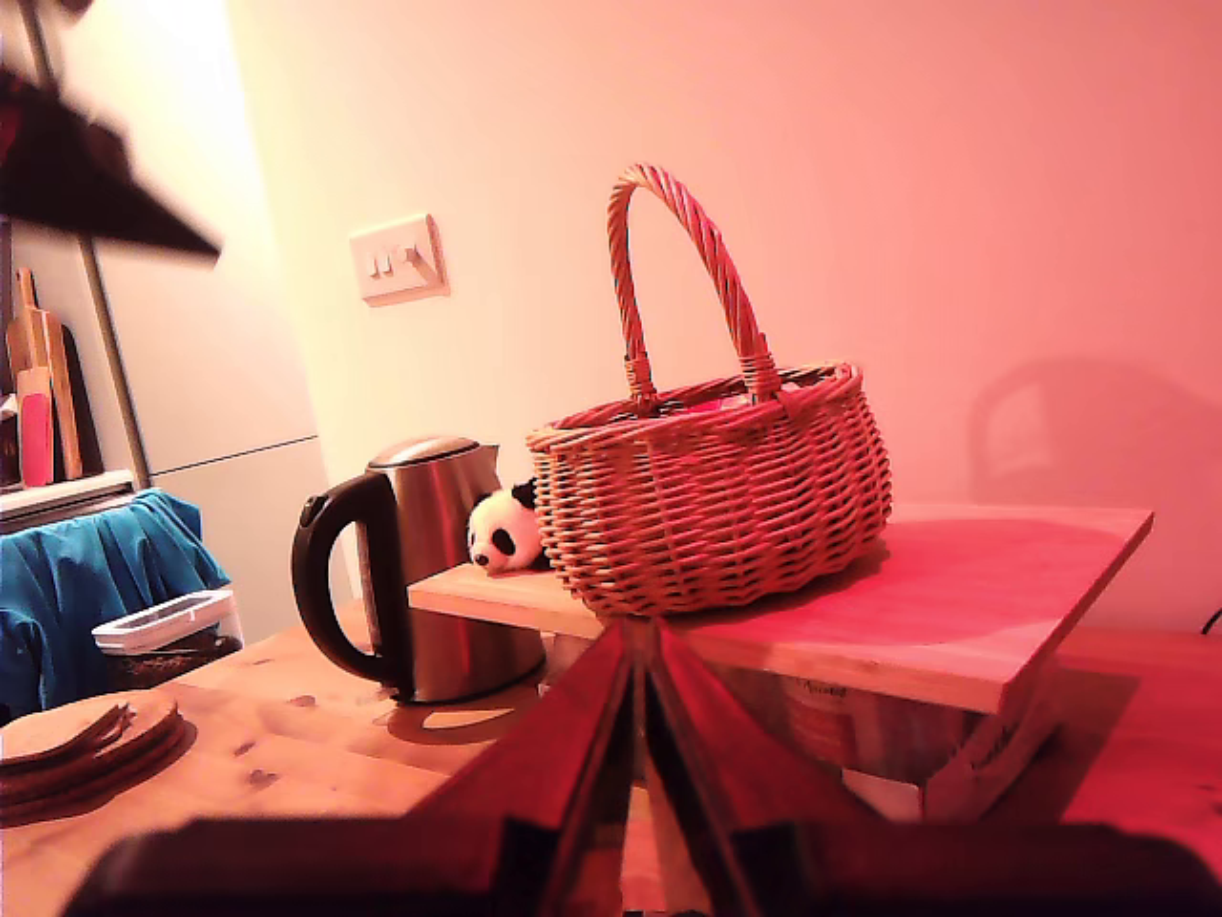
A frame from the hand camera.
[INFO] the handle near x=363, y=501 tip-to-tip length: 6.3 inches
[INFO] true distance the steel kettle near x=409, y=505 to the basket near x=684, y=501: 13.6 inches
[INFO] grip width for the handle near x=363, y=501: 3.4 inches
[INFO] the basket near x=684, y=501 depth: 18.4 inches
